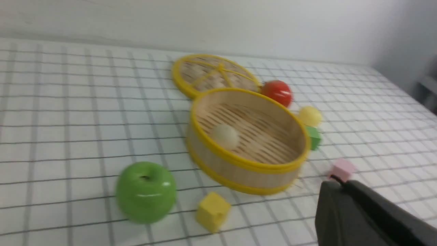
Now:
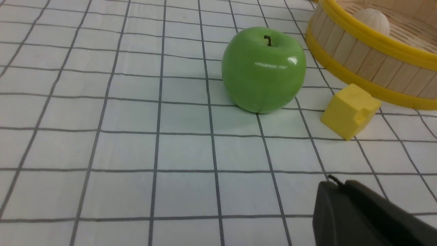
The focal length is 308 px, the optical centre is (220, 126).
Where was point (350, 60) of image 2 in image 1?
[214, 165]
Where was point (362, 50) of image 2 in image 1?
[220, 160]
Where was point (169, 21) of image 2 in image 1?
[72, 141]
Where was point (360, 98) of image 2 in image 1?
[216, 203]
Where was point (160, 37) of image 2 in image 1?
[65, 160]
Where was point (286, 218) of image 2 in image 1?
out of view
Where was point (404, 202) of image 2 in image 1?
out of view
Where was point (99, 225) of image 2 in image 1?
out of view
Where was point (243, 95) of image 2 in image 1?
[133, 215]
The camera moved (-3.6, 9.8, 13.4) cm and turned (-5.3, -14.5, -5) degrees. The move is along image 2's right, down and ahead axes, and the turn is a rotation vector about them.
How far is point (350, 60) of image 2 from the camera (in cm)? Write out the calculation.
Match in image 1: (214, 165)
Lens distortion: small
Corrected for the turn = (214, 165) rotated by (5.3, 14.5, 5) degrees = (291, 140)
Shift in y = 140 - 60 = 80 px
Pixels from centre = 140 - 126 = 14 px
Depth = (focal length * move down - pixels from centre * move ahead) / shift = (308 * 9.8 - 14 * 13.4) / 80 = (3018.4 - 187.6) / 80 = 2830.8 / 80 = 35.4 cm
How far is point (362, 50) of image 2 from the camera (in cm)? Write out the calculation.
Match in image 1: (220, 160)
Lens distortion: small
Corrected for the turn = (220, 160) rotated by (5.3, 14.5, 5) degrees = (298, 135)
Shift in y = 135 - 50 = 85 px
Pixels from centre = 135 - 126 = 9 px
Depth = (focal length * move down - pixels from centre * move ahead) / shift = (308 * 9.8 - 9 * 13.4) / 85 = (3018.4 - 120.6) / 85 = 2897.8 / 85 = 34.1 cm
